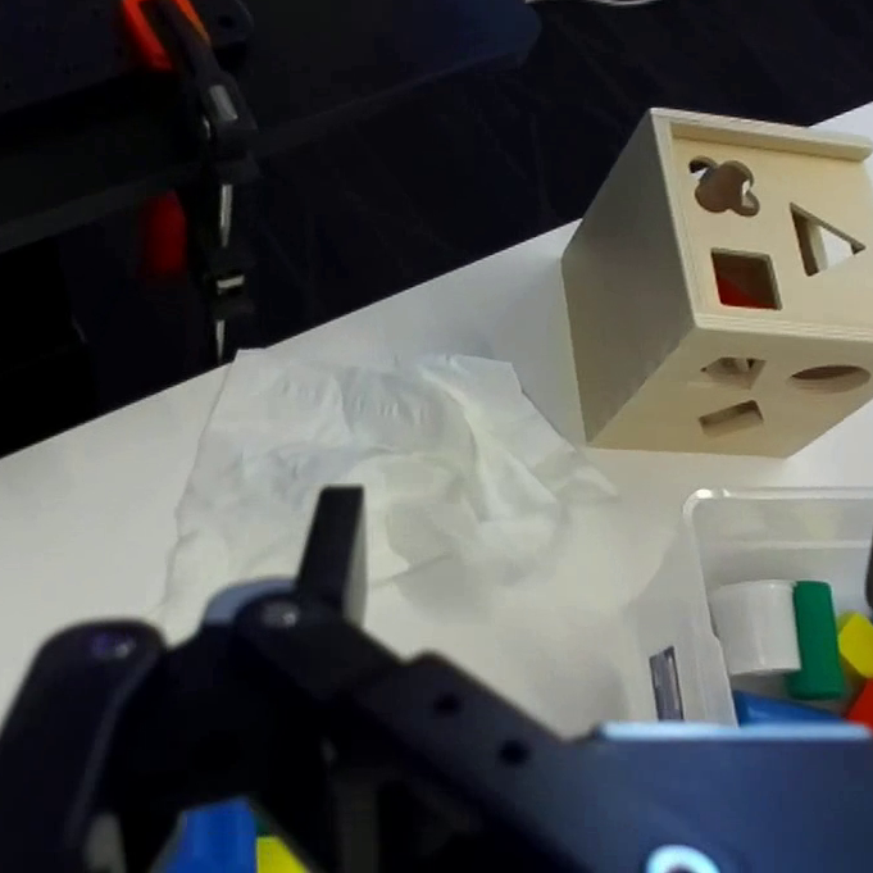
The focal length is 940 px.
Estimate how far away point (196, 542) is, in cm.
49.0
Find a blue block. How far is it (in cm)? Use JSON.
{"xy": [760, 704], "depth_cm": 50.5}
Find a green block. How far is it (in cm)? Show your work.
Position in the image: (818, 678)
Edges: (815, 582), (815, 699)
Apparent size = 699 - 582 = 117 px
True size ~ 6.4 cm
Depth = focal length * true size / apparent size = 940 * 6.4 / 117 = 51.4 cm
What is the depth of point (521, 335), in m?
0.600
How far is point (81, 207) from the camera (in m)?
0.397
